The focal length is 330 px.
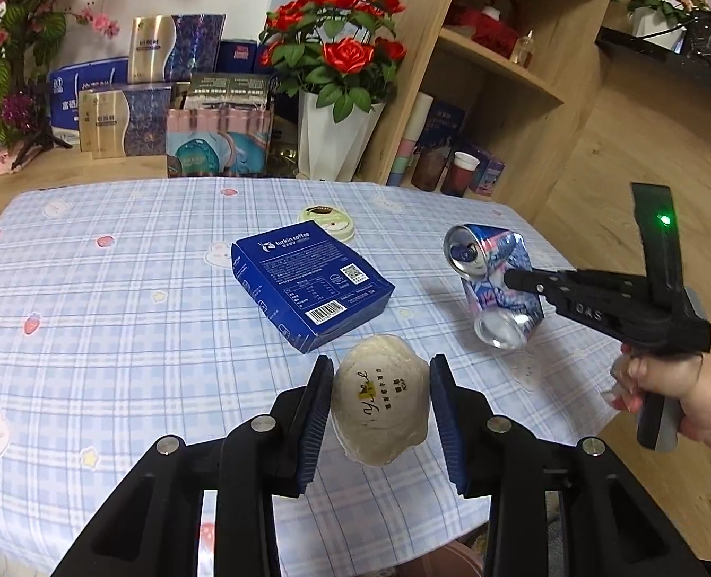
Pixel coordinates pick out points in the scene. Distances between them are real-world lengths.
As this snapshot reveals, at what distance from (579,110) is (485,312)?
2.528 ft

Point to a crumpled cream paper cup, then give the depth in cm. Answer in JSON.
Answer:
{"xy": [382, 403], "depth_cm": 11.7}

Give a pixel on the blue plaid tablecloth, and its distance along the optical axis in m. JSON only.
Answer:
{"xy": [116, 329], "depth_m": 0.268}

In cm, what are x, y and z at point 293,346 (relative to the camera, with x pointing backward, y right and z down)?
(-31.0, -6.0, 5.6)

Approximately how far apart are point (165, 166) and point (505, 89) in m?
0.942

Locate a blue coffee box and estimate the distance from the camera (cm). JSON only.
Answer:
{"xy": [313, 286], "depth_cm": 33.1}

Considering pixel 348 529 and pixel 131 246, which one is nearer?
pixel 348 529

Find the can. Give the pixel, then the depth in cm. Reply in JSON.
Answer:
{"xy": [493, 281], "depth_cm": 26.5}

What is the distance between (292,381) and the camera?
0.290 m

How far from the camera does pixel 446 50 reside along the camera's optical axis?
67.1 cm

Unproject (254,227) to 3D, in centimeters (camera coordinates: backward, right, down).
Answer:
(-44.8, -14.5, -8.6)

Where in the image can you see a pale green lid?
(326,220)

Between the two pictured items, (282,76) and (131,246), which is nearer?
(131,246)

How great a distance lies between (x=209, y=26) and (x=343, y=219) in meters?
0.536

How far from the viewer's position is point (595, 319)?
16.8 cm

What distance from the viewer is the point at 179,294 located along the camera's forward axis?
0.326 metres

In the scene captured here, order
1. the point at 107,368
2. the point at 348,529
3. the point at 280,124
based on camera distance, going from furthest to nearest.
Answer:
the point at 280,124 → the point at 107,368 → the point at 348,529

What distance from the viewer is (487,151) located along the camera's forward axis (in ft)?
2.903

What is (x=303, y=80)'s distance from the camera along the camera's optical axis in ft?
1.597

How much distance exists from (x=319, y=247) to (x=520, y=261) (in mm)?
223

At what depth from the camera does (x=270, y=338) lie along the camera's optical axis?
32.0cm

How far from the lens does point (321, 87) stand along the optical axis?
18.77 inches
